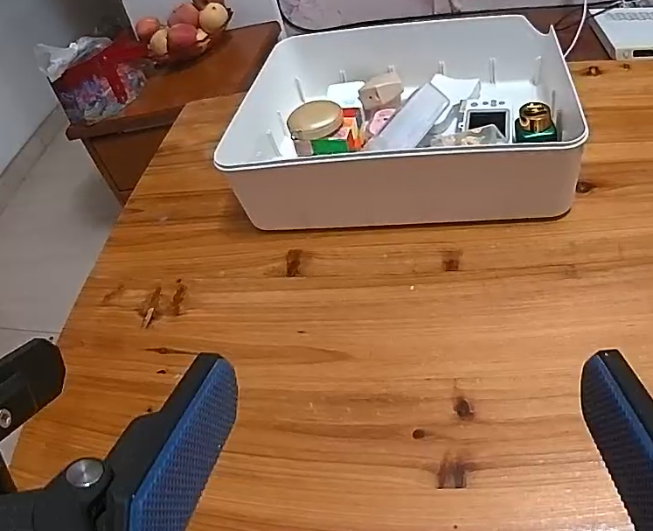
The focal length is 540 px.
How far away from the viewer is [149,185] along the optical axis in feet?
1.996

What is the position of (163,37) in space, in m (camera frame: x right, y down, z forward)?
(-0.415, -0.538, 1.190)

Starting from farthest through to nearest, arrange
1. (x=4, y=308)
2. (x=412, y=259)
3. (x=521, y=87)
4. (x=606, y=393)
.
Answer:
(x=4, y=308), (x=521, y=87), (x=412, y=259), (x=606, y=393)

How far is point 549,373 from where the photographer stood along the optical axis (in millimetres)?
338

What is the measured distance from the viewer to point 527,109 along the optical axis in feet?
1.513

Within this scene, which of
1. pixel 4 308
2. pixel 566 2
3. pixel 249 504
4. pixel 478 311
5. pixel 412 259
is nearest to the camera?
pixel 249 504

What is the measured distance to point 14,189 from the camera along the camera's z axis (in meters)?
2.099

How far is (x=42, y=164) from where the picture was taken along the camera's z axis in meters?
2.188

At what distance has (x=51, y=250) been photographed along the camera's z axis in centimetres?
172.9

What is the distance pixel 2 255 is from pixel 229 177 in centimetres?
179.5

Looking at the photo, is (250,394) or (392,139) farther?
(392,139)

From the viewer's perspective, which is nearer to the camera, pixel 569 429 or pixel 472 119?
pixel 569 429

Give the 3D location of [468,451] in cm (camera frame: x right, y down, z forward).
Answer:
(8.6, 12.0, 32.0)

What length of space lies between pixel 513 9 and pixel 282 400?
1.316 metres

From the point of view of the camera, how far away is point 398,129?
1.519ft

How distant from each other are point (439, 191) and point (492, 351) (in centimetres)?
13.4

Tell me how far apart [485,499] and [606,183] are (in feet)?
0.988

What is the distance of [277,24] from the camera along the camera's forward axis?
4.285 feet

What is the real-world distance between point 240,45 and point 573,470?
1.220 m

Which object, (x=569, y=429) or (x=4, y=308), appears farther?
(x=4, y=308)

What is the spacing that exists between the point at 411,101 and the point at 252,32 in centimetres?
97.6

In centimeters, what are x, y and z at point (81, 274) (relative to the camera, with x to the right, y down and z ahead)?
(-78.5, 4.2, 160.1)

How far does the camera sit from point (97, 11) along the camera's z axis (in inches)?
99.14
